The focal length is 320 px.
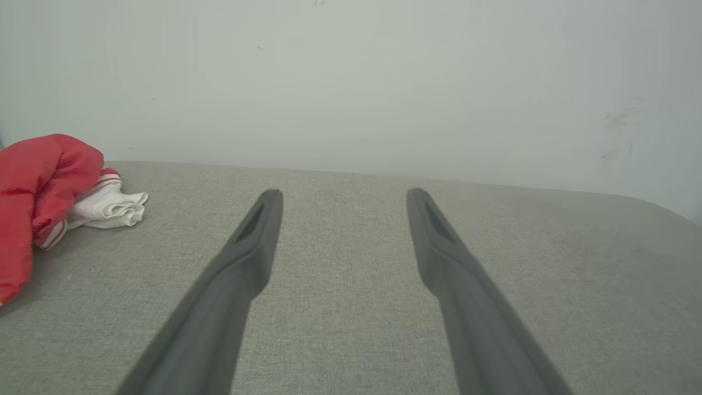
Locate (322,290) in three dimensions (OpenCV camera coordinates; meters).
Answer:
(-0.024, 0.080, 0.278)

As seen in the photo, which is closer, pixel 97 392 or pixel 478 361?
pixel 478 361

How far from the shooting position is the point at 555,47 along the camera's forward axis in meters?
0.620

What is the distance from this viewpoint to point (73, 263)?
0.897 feet

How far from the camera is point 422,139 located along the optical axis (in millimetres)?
693

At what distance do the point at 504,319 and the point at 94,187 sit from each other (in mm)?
422

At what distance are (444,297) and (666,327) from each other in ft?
1.199

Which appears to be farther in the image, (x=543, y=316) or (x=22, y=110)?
(x=22, y=110)

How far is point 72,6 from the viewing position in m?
0.513

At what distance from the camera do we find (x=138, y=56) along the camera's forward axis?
22.26 inches

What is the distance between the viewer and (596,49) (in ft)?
2.060

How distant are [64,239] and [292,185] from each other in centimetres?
24.8

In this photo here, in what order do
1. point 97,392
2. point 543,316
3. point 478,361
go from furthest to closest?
point 543,316 > point 97,392 > point 478,361

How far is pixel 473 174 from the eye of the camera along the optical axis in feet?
2.452

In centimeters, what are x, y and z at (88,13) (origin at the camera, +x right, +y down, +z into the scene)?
(-46.9, -32.7, 52.1)

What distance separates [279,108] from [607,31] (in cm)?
71.0

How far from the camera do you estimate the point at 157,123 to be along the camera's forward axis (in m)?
0.629

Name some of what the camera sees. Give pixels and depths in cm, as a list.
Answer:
- garment [8, 212]: 24.6 cm
